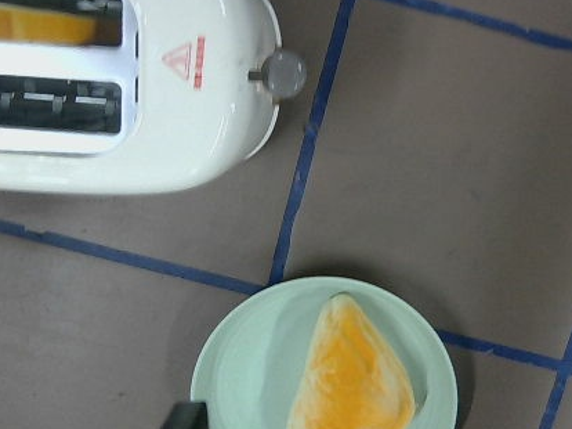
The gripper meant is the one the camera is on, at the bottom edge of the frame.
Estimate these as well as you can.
[INFO] tool tip to the pale green plate at <249, 367>: 34 cm
